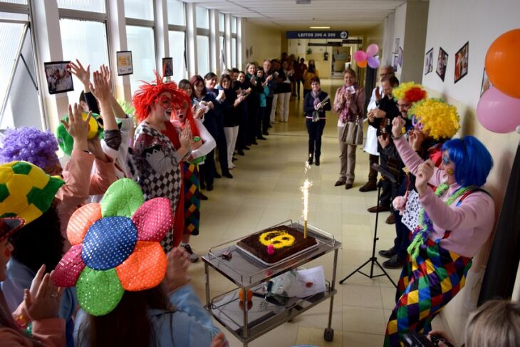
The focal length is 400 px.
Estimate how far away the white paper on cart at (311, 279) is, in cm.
291.2
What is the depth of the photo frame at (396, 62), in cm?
821.1
